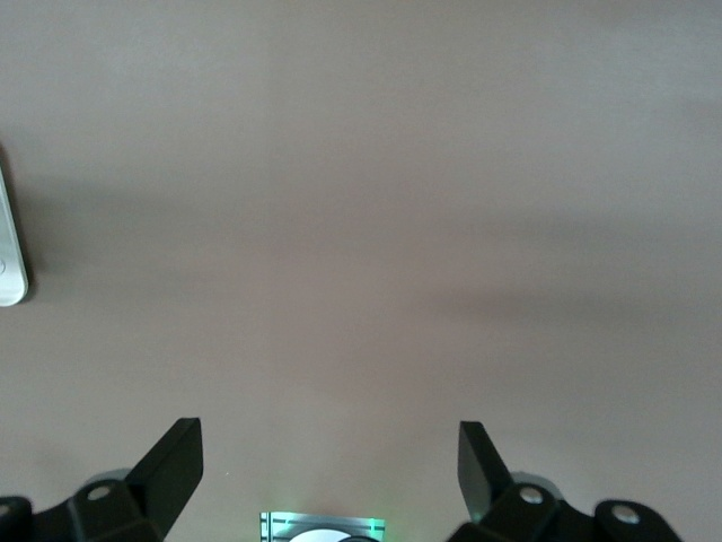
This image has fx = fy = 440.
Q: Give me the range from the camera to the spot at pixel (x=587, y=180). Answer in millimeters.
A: 496 mm
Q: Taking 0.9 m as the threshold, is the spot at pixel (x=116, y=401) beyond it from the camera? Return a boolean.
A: false
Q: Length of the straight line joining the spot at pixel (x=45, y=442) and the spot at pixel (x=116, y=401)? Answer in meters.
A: 0.142 m
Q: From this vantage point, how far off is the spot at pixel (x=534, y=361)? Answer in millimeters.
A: 576 mm
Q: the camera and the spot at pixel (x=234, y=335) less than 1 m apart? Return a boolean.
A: true
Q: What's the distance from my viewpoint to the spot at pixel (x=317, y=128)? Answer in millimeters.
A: 483 mm
